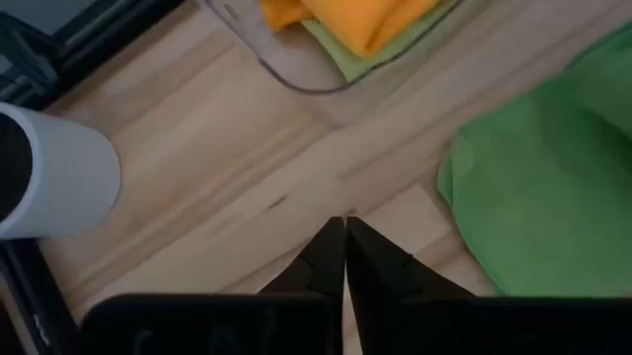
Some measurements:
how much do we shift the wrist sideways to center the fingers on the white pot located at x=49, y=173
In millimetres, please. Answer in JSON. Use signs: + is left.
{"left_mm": 198}
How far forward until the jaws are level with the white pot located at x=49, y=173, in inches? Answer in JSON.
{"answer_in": 4.4}
